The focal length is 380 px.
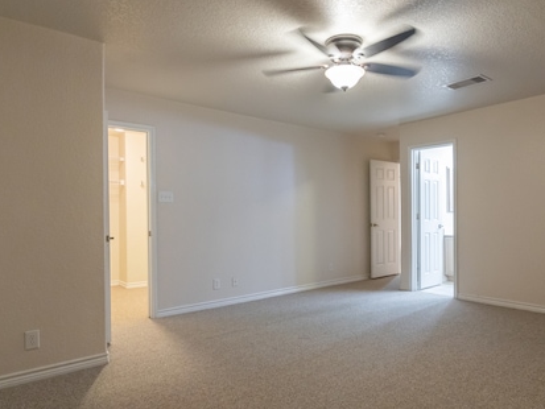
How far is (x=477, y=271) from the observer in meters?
4.71

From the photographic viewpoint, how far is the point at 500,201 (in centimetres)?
448

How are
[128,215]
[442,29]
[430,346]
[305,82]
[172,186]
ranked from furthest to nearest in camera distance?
[128,215]
[172,186]
[305,82]
[430,346]
[442,29]

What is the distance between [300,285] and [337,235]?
108 cm

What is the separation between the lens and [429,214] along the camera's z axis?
573 centimetres

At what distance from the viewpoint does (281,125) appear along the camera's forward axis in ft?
18.1

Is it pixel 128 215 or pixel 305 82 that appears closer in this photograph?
pixel 305 82

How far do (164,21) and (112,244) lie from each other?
16.2ft

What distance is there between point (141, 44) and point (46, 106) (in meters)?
0.83

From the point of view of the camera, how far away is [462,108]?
4.72m

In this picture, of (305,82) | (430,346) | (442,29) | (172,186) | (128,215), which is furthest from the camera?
(128,215)

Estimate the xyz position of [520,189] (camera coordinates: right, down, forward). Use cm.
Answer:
(291, -18, 430)

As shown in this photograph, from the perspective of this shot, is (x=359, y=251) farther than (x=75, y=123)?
Yes

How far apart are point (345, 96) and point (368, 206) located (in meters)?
2.81

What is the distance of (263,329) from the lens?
3839 millimetres

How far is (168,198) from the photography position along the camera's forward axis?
4498 mm

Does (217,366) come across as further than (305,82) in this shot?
No

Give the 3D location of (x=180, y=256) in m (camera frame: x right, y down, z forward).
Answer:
(-1.06, 0.61, 4.56)

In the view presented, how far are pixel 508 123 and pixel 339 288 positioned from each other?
317 centimetres

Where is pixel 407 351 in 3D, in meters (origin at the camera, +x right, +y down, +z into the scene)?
(1.13, 1.23, 3.12)

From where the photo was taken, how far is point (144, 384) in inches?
106

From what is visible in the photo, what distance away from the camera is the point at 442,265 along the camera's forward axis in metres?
6.11

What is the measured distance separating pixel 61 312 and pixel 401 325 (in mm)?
3049
